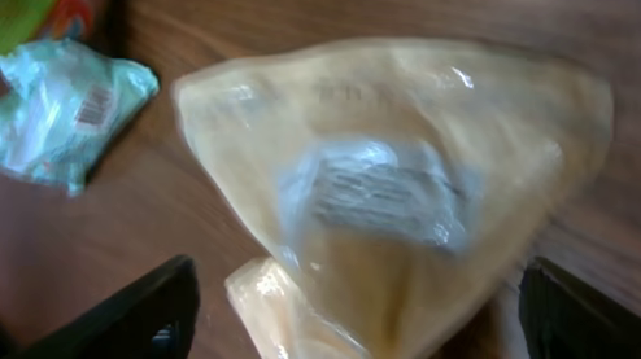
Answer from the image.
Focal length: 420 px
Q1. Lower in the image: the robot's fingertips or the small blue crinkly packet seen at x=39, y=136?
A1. the robot's fingertips

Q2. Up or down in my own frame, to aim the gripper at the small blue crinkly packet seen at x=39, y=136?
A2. down

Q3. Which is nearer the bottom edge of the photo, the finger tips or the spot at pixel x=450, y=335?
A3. the spot at pixel x=450, y=335

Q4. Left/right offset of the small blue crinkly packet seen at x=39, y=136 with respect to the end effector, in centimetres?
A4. left: 17.4

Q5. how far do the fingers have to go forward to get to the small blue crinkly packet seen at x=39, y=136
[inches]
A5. 5.1

